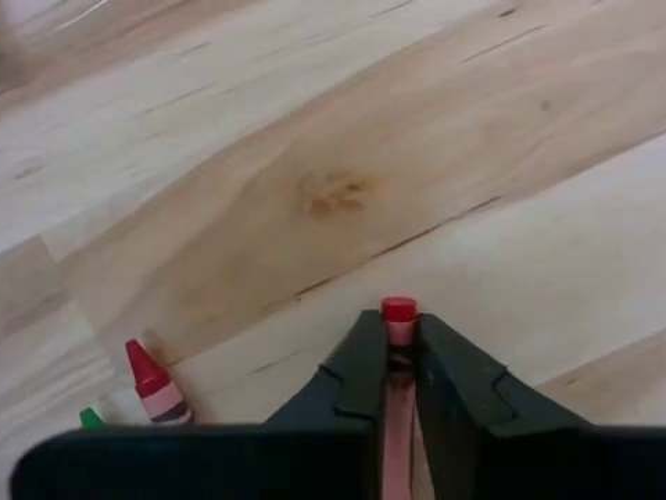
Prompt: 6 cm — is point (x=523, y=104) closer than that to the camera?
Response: No

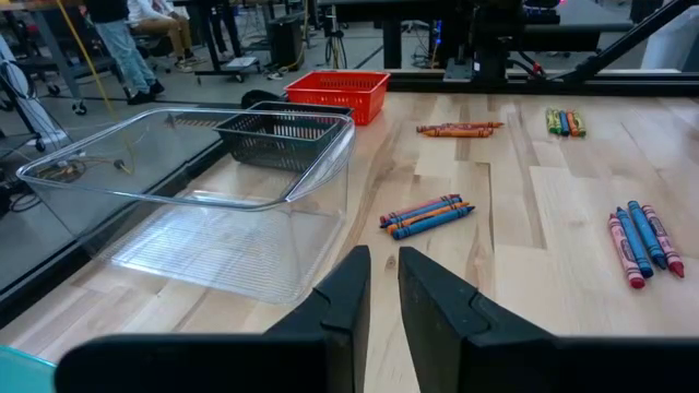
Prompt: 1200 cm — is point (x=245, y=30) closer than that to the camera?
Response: Yes

